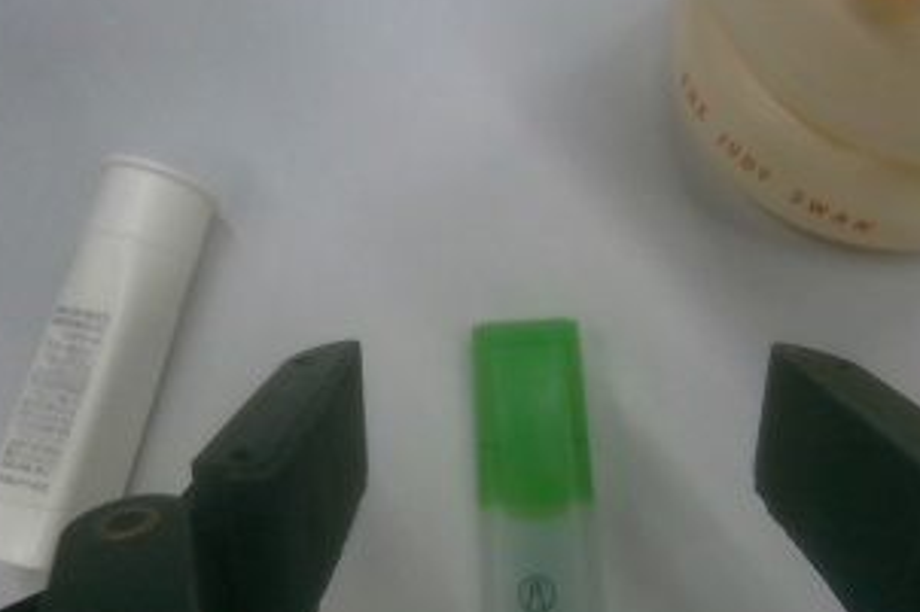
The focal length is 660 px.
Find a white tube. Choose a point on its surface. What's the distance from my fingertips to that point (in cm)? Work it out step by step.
Where the fingertips would meet: at (553, 392), depth ≈ 11.2 cm
White tube: at (68, 446), depth ≈ 13.3 cm
Forward = object depth - fingertip depth = 13.3 - 11.2 = 2.1 cm
Right of the fingertips ≈ -9.6 cm
Down from the fingertips ≈ 1.2 cm
Straight-line distance = sqrt(forward^2 + right^2 + down^2) = sqrt(2.1^2 + (-9.6)^2 + 1.2^2) = 9.9 cm
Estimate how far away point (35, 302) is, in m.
0.165
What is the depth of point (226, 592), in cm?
6.8
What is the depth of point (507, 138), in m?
0.170
